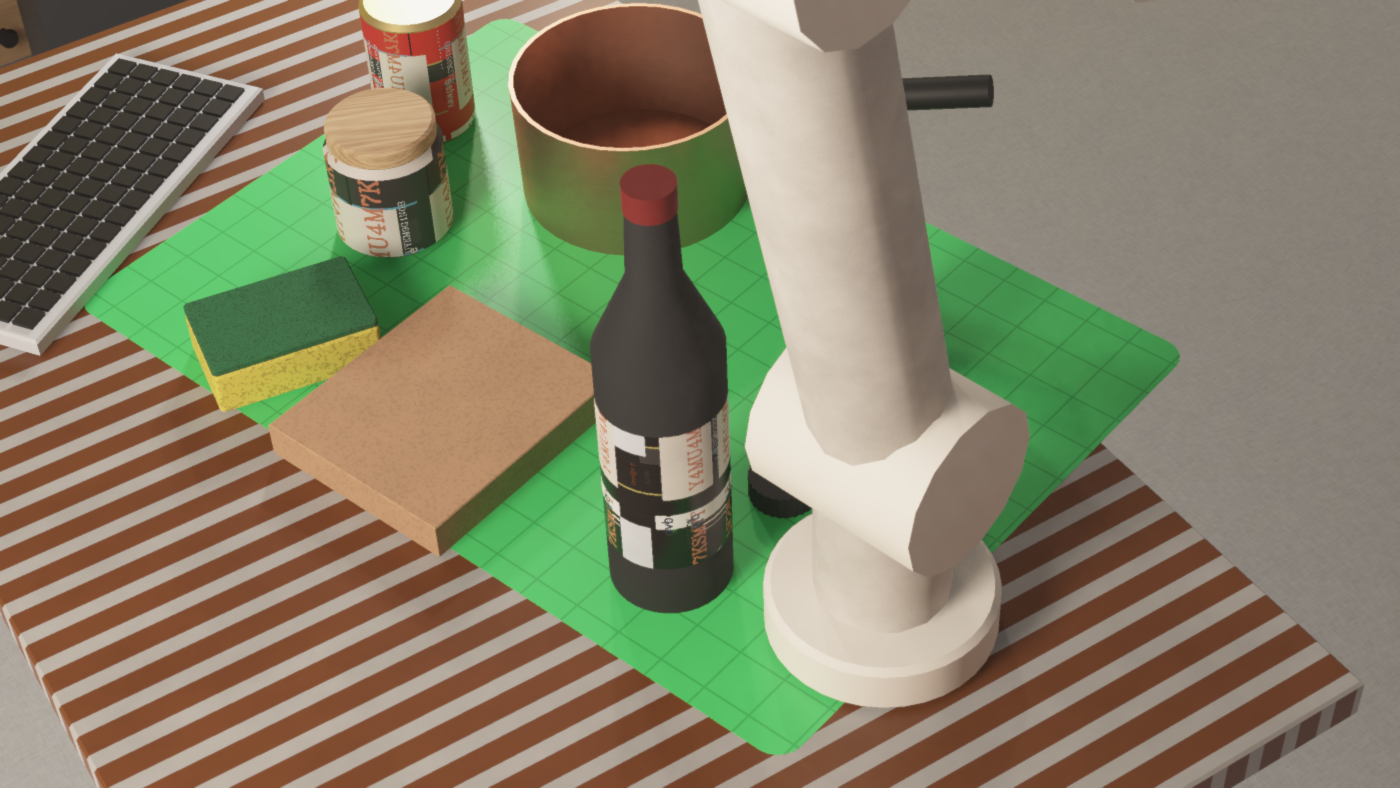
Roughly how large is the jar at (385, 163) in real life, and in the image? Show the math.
Physical size ≈ 11.7 cm
Opposite edges: (375, 88), (399, 256)
Size in the image = √((399 − 375)² + (256 − 88)²) = 170 px
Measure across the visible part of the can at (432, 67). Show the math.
Physical size ≈ 7.2 cm
Opposite edges: (369, 75), (469, 63)
Size in the image = √((469 − 369)² + (75 − 63)²) = 101 px
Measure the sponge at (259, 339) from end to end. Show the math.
Physical size ≈ 11.6 cm
Opposite edges: (199, 359), (369, 305)
Size in the image = √((369 − 199)² + (359 − 305)²) = 178 px
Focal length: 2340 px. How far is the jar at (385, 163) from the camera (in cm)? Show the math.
Depth = focal length × physical size / size in the image = 2340 × 11.7 / 170 = 161.0 cm
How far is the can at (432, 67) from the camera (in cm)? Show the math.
Depth = focal length × physical size / size in the image = 2340 × 7.2 / 101 = 166.8 cm
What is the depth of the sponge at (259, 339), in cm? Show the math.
Depth = focal length × physical size / size in the image = 2340 × 11.6 / 178 = 152.5 cm
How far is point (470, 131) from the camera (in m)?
1.740
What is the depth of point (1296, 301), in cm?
286.8
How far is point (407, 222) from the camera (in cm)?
161.4
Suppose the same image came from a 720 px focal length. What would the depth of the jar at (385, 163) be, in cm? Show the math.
Depth = focal length × physical size / size in the image = 720 × 11.7 / 170 = 49.6 cm
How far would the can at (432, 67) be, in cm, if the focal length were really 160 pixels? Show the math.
Depth = focal length × physical size / size in the image = 160 × 7.2 / 101 = 11.4 cm
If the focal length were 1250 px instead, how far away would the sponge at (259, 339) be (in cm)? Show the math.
Depth = focal length × physical size / size in the image = 1250 × 11.6 / 178 = 81.5 cm
